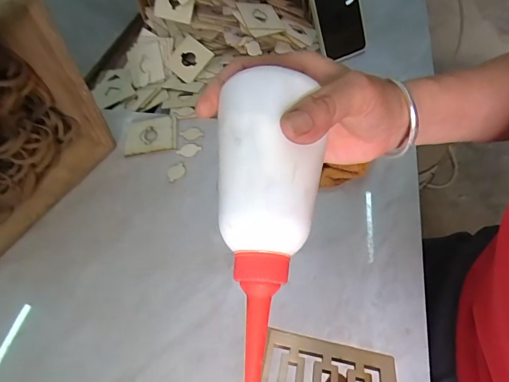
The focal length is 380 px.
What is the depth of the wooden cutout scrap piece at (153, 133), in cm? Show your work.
Edges: (124, 139), (176, 131)
Physical size ≈ 7.2 cm
Apparent size = √((176 - 124)² + (139 - 131)²) = 53 px
Depth = focal length × physical size / apparent size = 380 × 7.2 / 53 = 51.6 cm
